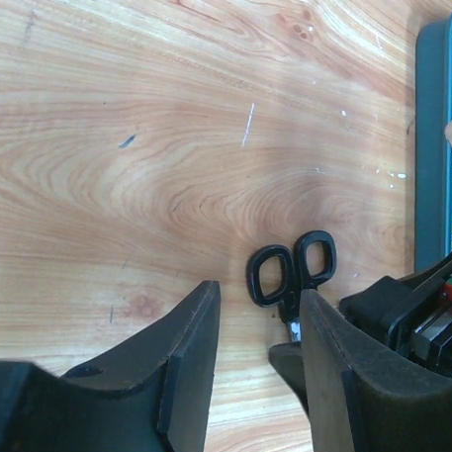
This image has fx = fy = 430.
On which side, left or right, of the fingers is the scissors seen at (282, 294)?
right

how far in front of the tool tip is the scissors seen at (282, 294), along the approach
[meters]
0.050 meters

